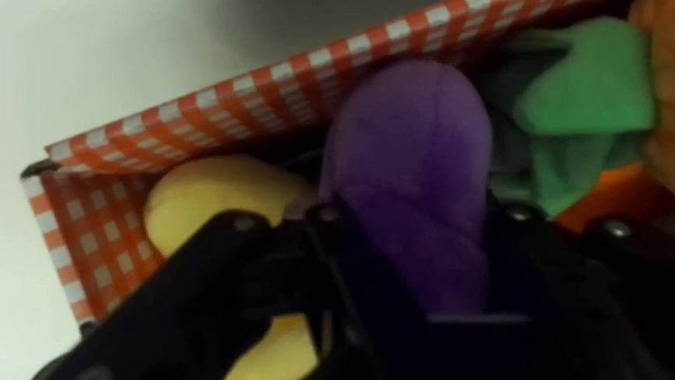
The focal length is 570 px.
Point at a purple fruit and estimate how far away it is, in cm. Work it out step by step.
Pixel: (412, 138)
Edge pixels: (320, 183), (486, 188)
Apparent span = sqrt((486 - 320)**2 + (188 - 183)**2) = 166 px
True span ~ 4.0 cm
Depth = focal length * true span / apparent span = 570 * 4.0 / 166 = 13.7 cm
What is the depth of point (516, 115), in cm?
14.1
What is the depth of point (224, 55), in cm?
25.0
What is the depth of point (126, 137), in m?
0.148
